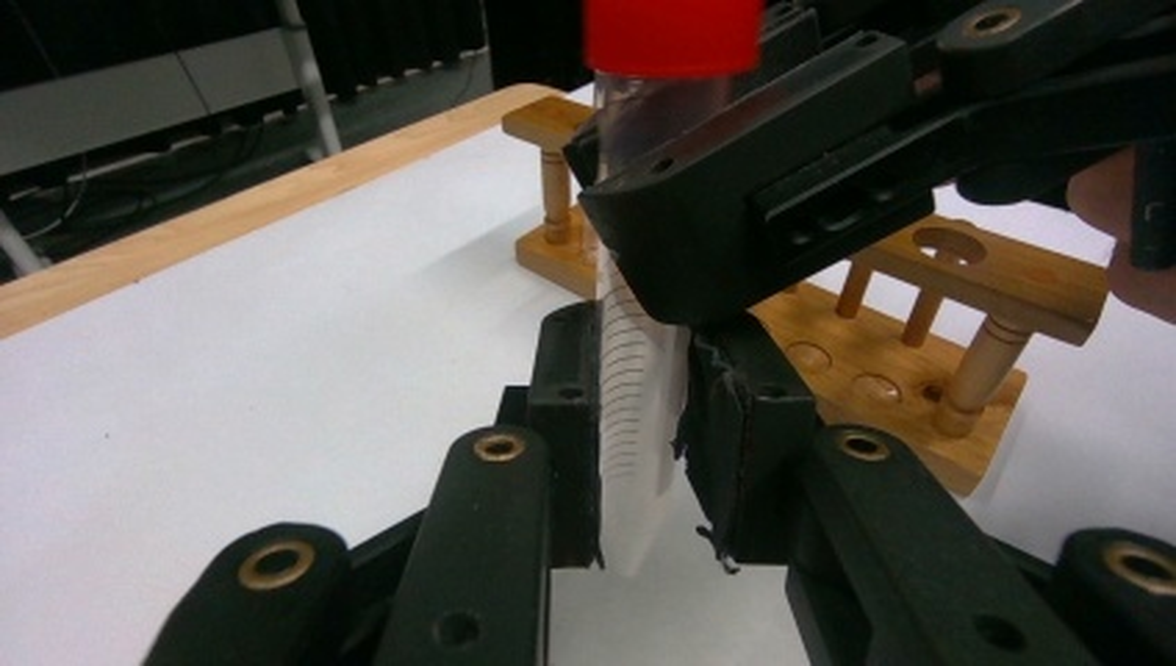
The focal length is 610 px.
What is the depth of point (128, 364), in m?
0.283
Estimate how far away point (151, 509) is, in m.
0.225
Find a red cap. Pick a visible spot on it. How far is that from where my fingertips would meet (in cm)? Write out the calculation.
Where the fingertips would meet: at (639, 374), depth ≈ 11.4 cm
Red cap: at (650, 37), depth ≈ 6.7 cm
Forward = object depth − fingertip depth = 6.7 − 11.4 = -4.7 cm
Right of the fingertips ≈ -0.3 cm
Down from the fingertips ≈ -4.1 cm
Total distance = √(forward² + right² + down²) = √((-4.7)² + (-0.3)² + (-4.1)²) = 6.2 cm
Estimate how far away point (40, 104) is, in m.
1.264
